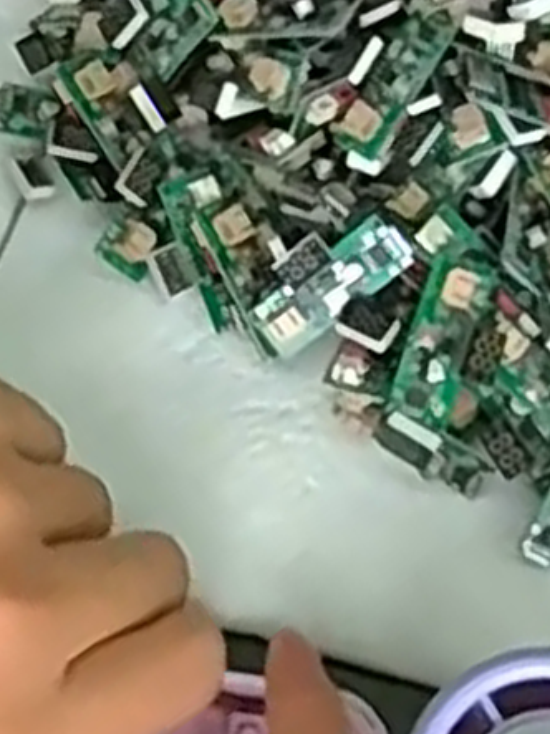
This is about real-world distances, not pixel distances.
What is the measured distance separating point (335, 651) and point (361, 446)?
0.149 feet

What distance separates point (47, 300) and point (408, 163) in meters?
0.10

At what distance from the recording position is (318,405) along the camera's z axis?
1.034 feet

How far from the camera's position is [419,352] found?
29.6 cm

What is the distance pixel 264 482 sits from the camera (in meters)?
0.31

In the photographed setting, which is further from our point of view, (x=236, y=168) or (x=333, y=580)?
(x=236, y=168)

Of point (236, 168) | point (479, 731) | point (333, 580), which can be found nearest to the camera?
point (479, 731)

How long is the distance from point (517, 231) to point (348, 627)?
9.7 cm

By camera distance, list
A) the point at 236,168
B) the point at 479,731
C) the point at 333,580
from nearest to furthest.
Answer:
the point at 479,731 < the point at 333,580 < the point at 236,168

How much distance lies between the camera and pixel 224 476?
0.31 meters

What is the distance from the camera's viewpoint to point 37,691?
223mm

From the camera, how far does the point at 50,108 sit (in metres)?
0.33

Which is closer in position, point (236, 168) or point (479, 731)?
point (479, 731)

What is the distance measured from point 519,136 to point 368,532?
0.10m

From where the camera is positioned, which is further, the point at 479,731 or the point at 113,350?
the point at 113,350

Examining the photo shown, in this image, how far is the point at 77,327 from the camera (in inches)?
12.85

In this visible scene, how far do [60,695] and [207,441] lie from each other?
95 millimetres

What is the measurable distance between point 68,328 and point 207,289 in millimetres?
36

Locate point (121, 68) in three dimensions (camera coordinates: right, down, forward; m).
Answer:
(-0.039, -0.076, 0.331)

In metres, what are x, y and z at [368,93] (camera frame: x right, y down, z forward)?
(0.023, -0.066, 0.313)

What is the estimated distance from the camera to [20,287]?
1.083 ft

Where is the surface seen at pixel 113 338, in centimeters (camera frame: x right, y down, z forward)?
(-3.9, -0.7, 32.4)

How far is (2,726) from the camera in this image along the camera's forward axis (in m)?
0.22
